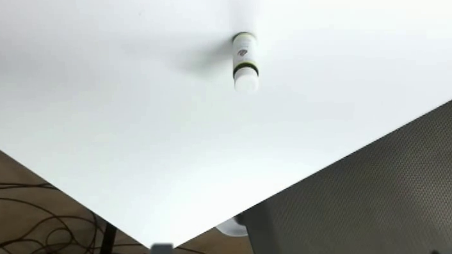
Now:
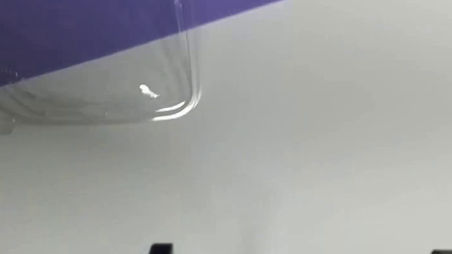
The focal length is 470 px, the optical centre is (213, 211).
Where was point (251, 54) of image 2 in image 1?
out of view
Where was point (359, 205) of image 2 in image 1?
out of view
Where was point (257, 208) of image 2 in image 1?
out of view
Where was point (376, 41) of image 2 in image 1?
out of view
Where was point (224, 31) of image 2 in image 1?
out of view
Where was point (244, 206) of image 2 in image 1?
out of view
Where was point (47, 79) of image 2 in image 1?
out of view
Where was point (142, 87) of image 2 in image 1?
out of view
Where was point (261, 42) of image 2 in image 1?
out of view
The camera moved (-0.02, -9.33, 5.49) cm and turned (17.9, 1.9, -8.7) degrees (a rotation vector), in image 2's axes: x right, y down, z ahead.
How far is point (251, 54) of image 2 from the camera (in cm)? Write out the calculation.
Same point in image 1: out of view, so can't triangulate
Depth ≈ 34.4 cm
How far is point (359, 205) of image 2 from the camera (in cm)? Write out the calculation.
Same point in image 1: out of view, so can't triangulate
Depth ≈ 39.5 cm
